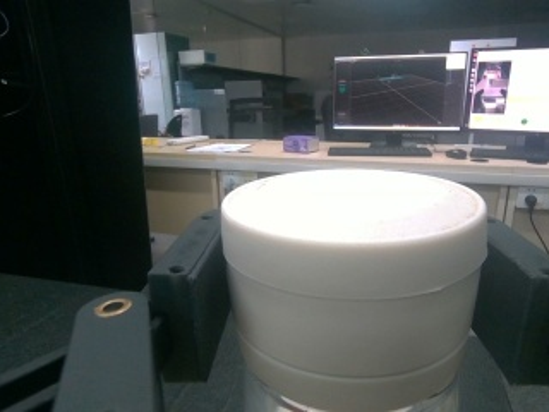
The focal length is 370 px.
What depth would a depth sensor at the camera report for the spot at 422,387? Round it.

6 centimeters

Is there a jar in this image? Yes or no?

yes

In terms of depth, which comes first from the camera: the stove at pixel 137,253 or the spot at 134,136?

can't see any stove

